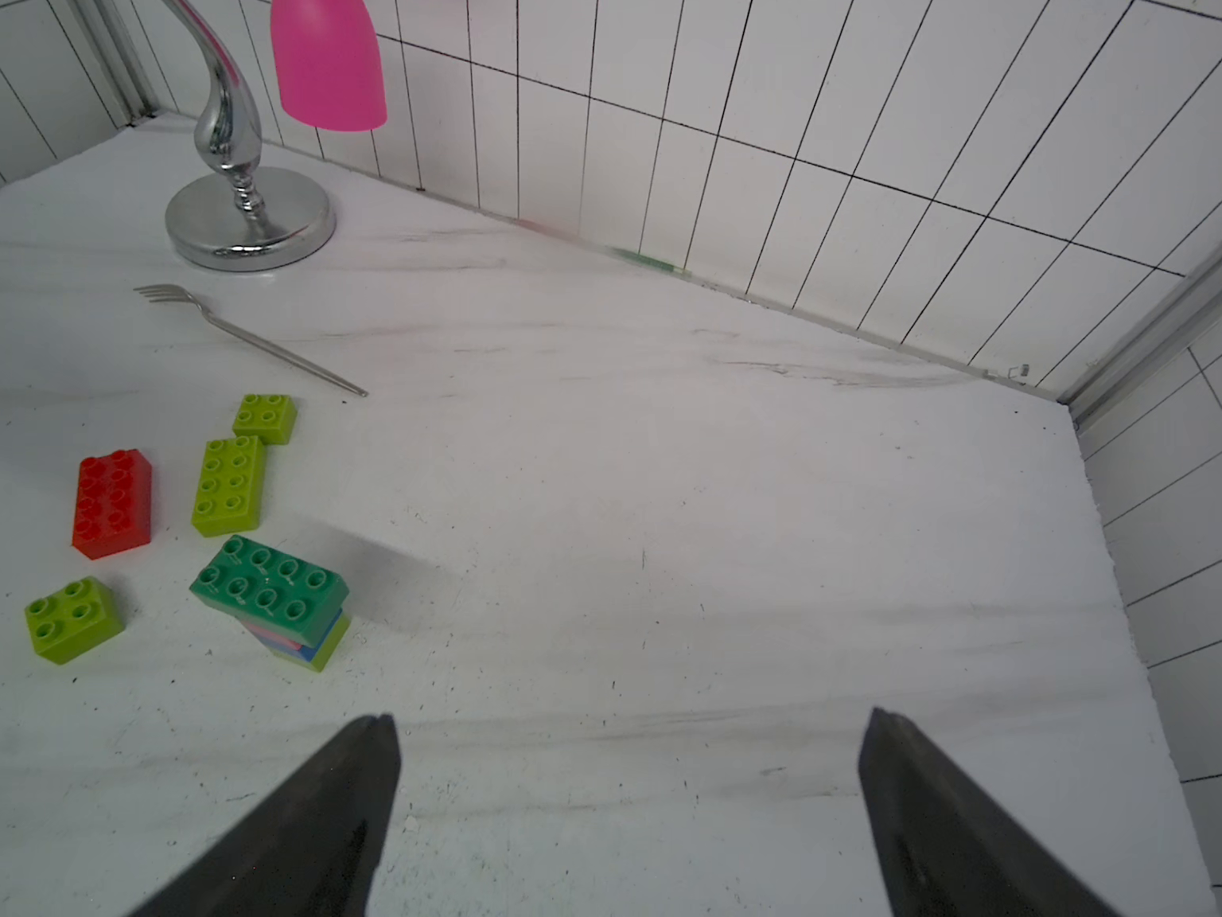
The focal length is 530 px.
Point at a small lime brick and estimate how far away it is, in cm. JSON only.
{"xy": [72, 620], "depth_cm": 30.0}
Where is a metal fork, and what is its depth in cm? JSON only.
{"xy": [163, 291], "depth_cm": 47.5}
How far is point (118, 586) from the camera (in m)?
0.332
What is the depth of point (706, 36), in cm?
46.5
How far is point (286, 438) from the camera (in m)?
0.405
